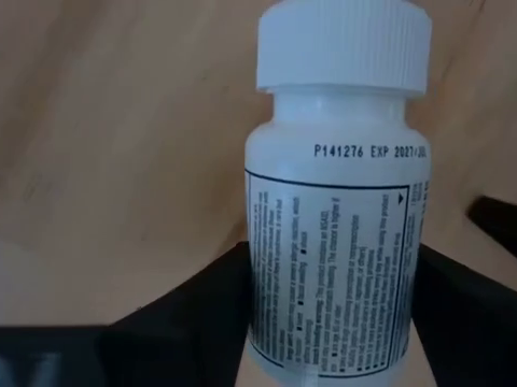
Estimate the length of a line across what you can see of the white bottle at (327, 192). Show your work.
Real size ≈ 4.3 cm
Opposite edges: (246, 192), (425, 193)
Apparent size = √((425 - 246)² + (193 - 192)²) = 179 px
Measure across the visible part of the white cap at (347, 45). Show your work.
Real size ≈ 3.9 cm
Opposite edges: (259, 41), (429, 49)
Apparent size = √((429 - 259)² + (49 - 41)²) = 170 px
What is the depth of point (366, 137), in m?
0.074
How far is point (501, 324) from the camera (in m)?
0.060
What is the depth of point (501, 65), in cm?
13.9
